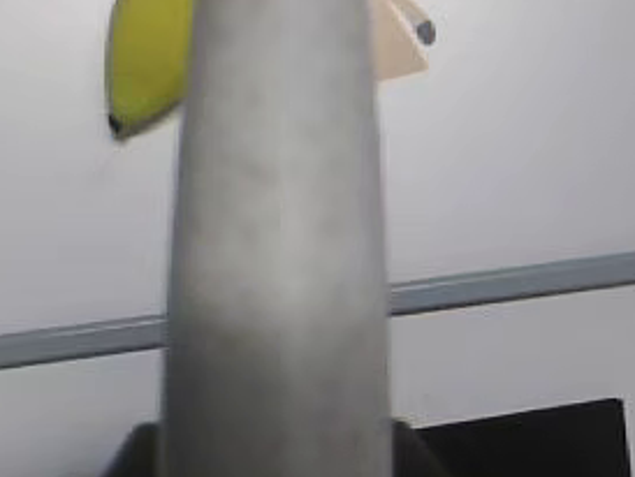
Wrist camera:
* **sensor-to-spot at [202, 290] distance:** 83 mm
* **sensor-to-spot at [548, 390] distance:** 319 mm
* **sensor-to-spot at [388, 200] distance:** 306 mm
* **sensor-to-spot at [536, 269] distance:** 311 mm
